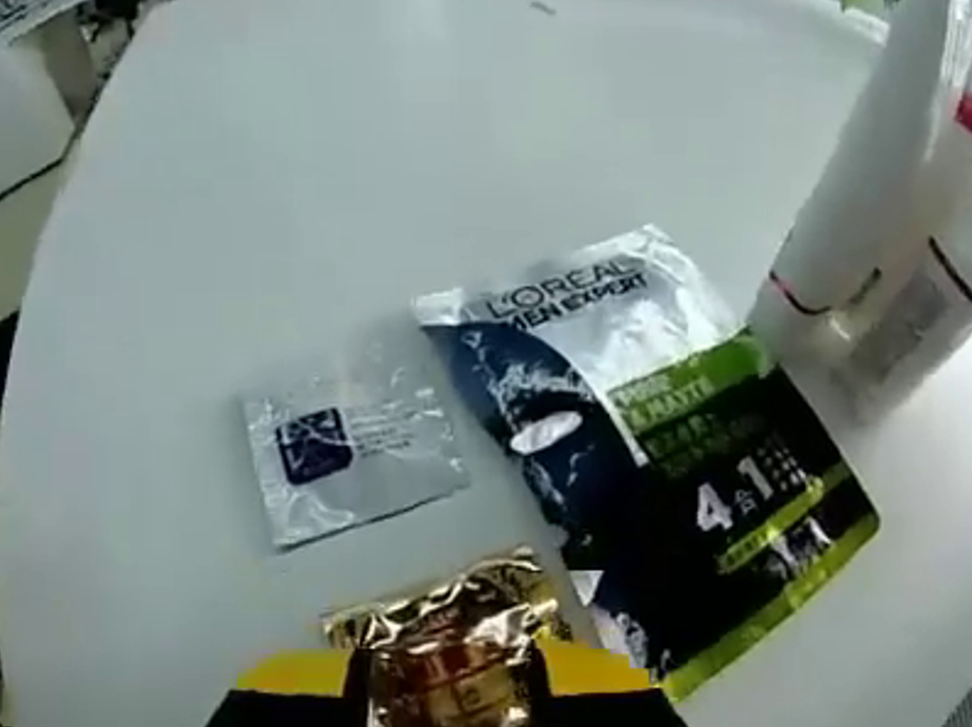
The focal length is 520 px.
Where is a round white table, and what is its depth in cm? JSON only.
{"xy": [368, 106], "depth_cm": 28.1}
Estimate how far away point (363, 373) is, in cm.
17.8
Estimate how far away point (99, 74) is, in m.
2.18
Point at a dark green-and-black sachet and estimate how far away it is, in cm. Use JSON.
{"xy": [659, 436], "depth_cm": 15.8}
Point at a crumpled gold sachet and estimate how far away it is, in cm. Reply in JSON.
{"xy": [454, 642], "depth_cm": 13.3}
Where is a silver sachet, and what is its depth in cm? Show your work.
Position in the image: (348, 461)
Opposite edges: (255, 468), (442, 407)
Span in pixels = sqrt((442 - 255)**2 + (468 - 407)**2) = 197 px
True span ~ 6.5 cm
Distance from the camera = focal length * true span / span in pixels = 520 * 6.5 / 197 = 17.2 cm
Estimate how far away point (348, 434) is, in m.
0.17
